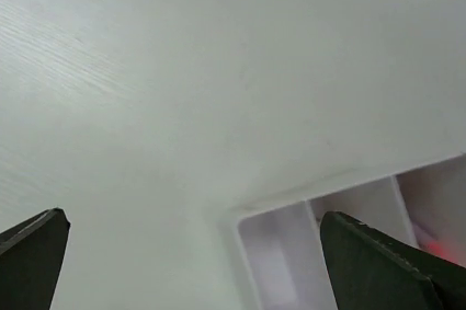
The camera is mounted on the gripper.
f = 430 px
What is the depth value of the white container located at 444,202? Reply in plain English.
The camera is separated from the white container located at 444,202 by 0.296 m.
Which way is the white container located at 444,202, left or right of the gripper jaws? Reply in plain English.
Relative to the end effector, the white container located at 444,202 falls on the right.
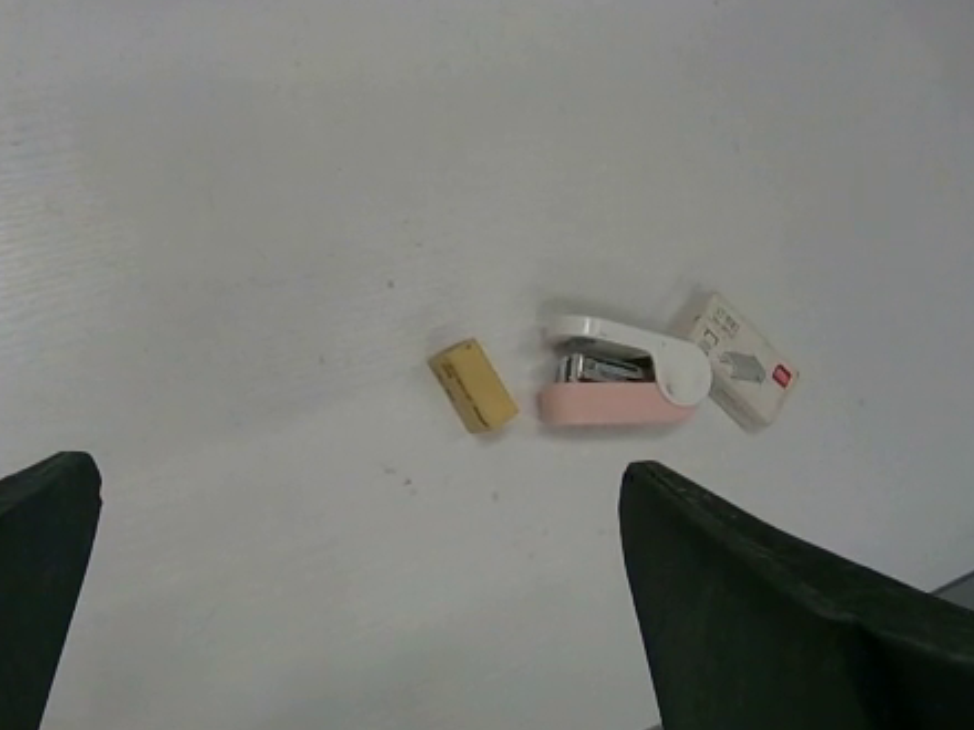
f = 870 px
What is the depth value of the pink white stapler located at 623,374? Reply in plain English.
The camera is separated from the pink white stapler located at 623,374 by 0.328 m.
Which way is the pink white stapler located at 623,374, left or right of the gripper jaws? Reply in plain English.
Relative to the end effector, the pink white stapler located at 623,374 falls on the right.
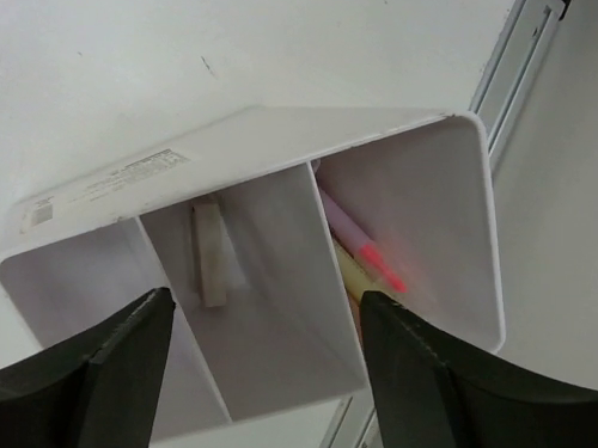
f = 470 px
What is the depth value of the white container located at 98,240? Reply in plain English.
The camera is separated from the white container located at 98,240 by 0.227 m.
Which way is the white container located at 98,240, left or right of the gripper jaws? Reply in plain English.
Relative to the end effector, the white container located at 98,240 falls on the left.
